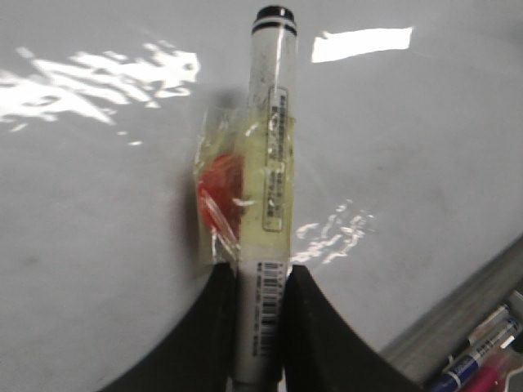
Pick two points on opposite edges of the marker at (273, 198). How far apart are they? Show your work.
True size ≈ 1.3 cm
Opposite edges: (241, 198), (291, 199)
Apparent size = √((291 − 241)² + (199 − 198)²) = 50 px
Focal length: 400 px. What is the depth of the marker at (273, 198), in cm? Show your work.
Distance from the camera = focal length × true size ÷ apparent size = 400 × 1.3 ÷ 50 = 10.4 cm
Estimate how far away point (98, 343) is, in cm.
11.6
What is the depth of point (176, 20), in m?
0.158
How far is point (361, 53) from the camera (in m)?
0.217
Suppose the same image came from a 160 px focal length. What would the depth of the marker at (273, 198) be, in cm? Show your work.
Distance from the camera = focal length × true size ÷ apparent size = 160 × 1.3 ÷ 50 = 4.2 cm
